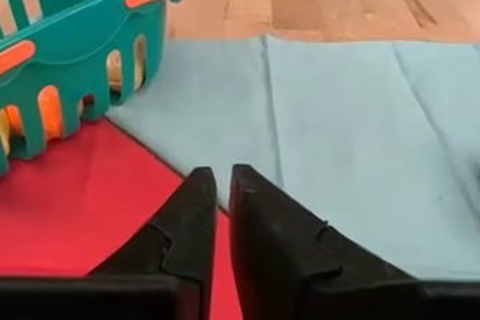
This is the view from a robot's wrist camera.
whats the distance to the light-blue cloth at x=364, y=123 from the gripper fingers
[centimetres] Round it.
24 centimetres

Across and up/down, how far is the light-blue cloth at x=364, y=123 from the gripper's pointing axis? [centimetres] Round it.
12 centimetres to the right / 6 centimetres down

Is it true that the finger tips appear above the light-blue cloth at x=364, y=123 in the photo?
no

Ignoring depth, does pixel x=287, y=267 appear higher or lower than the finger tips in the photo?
lower

